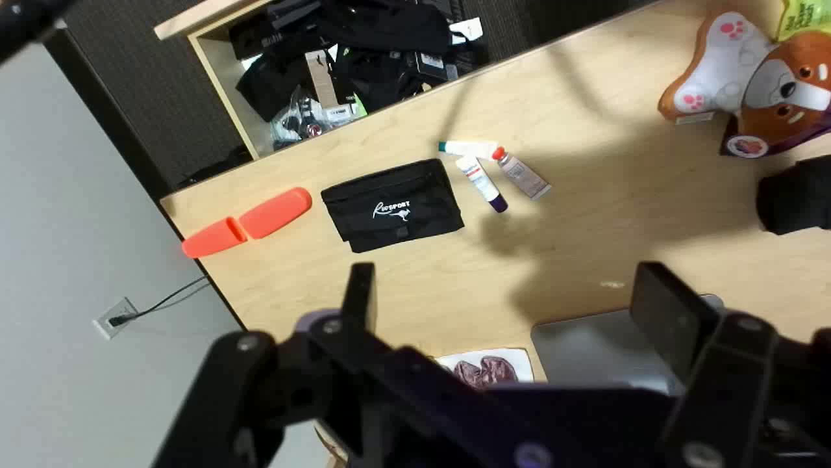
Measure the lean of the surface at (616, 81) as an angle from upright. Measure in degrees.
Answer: roughly 90 degrees
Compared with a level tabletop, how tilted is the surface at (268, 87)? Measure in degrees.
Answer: roughly 8 degrees
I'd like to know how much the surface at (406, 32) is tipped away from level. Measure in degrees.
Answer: roughly 27 degrees
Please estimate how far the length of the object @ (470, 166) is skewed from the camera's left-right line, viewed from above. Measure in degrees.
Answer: roughly 46 degrees
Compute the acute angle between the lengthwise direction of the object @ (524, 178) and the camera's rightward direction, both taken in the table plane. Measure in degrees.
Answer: roughly 45 degrees
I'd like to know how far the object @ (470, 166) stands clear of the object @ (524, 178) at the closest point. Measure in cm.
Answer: roughly 1.8 cm
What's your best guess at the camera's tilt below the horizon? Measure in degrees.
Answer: roughly 58 degrees
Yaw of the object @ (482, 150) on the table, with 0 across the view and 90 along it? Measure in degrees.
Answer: roughly 1 degree
